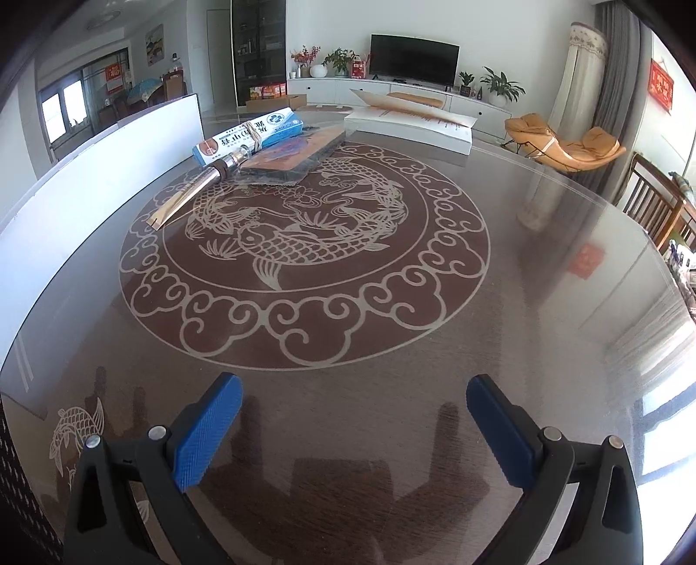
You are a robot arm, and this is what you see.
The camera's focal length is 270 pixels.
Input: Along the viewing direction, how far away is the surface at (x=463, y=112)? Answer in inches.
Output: 76.6 in
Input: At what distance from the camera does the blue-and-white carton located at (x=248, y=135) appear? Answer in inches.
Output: 10.4 in
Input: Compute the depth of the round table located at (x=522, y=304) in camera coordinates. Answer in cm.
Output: 15.6 cm
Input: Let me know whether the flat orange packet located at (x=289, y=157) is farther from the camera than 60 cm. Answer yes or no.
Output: No
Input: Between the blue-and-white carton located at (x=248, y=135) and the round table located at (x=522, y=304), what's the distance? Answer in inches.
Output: 13.1 in
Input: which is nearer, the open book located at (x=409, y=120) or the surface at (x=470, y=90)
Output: The open book located at (x=409, y=120)
